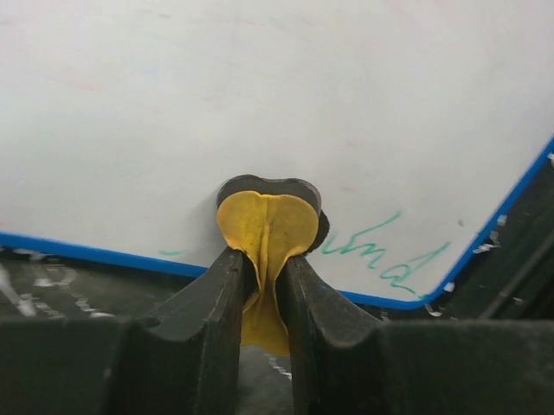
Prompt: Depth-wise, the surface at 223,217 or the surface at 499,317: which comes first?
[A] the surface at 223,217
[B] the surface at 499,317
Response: A

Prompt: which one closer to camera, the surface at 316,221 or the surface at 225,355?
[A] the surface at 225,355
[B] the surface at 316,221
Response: A

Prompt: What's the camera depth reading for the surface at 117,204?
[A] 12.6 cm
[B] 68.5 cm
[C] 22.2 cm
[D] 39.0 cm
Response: A

